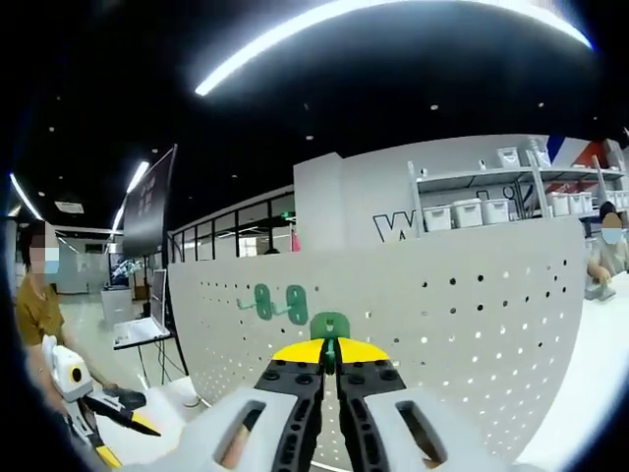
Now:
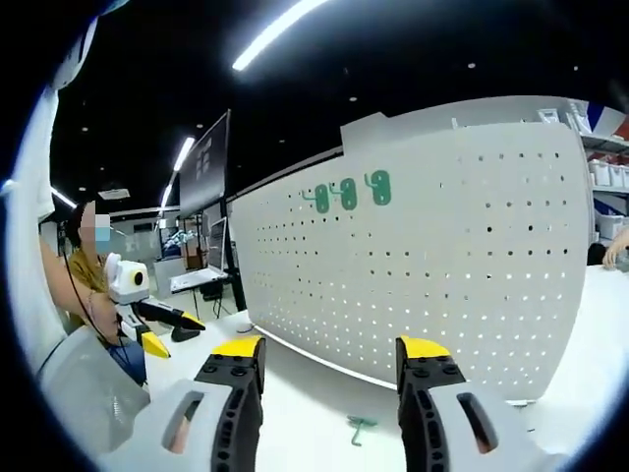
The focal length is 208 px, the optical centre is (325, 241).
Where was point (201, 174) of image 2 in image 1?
[143, 213]
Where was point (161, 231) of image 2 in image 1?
[111, 256]
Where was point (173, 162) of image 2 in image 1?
[126, 185]
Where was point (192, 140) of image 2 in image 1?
[146, 164]
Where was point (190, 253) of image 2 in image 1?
[137, 283]
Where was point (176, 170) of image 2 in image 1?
[128, 193]
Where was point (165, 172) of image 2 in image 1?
[118, 193]
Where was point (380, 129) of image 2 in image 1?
[334, 171]
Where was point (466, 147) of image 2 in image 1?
[468, 263]
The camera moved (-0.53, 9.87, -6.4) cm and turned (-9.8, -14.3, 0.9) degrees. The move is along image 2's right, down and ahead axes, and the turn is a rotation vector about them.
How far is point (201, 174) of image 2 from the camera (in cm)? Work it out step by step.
Same point in image 1: (143, 213)
Lens distortion: too large to triangulate
Depth ≈ 76.8 cm
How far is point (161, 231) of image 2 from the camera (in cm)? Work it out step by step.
Same point in image 1: (111, 256)
Lens distortion: too large to triangulate
Depth ≈ 436.1 cm
